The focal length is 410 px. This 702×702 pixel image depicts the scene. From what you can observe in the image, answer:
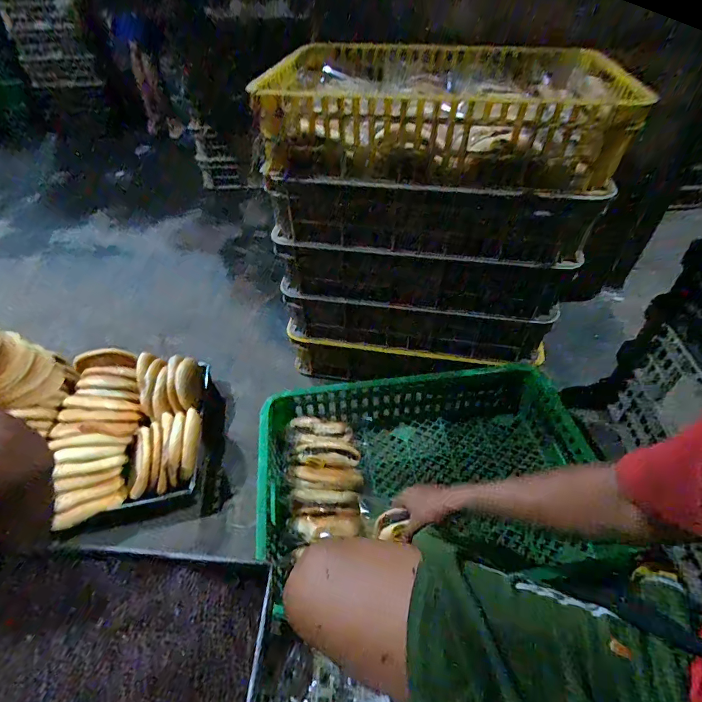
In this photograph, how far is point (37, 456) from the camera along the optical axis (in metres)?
0.483

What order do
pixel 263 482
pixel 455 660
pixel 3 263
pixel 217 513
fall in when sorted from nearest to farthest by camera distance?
pixel 455 660, pixel 263 482, pixel 217 513, pixel 3 263

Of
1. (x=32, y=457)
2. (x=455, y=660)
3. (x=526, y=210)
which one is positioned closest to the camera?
(x=455, y=660)

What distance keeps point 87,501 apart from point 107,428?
0.484 feet

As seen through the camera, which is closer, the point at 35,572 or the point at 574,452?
the point at 35,572

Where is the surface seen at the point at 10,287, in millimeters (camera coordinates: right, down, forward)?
(-1294, -243, 1549)

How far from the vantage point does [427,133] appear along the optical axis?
679 millimetres

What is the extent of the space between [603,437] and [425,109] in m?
0.801

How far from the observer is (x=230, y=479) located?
0.880m

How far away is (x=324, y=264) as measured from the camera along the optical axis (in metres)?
0.848

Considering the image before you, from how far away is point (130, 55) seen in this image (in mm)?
1782

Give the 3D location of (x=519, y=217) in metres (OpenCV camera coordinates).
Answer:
(0.283, -0.224, 0.683)

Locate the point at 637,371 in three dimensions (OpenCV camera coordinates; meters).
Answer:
(0.618, 0.044, 0.878)

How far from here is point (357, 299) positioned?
35.19 inches

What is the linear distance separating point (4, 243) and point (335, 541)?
174.1 cm

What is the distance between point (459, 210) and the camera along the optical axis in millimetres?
701

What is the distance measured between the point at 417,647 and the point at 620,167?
73.1 centimetres

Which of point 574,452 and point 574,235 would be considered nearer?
point 574,235

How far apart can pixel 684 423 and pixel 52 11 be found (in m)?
2.782

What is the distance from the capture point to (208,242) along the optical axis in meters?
1.642

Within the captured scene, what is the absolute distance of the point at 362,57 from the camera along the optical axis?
0.779 m

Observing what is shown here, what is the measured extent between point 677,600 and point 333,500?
519mm

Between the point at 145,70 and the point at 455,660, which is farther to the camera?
the point at 145,70
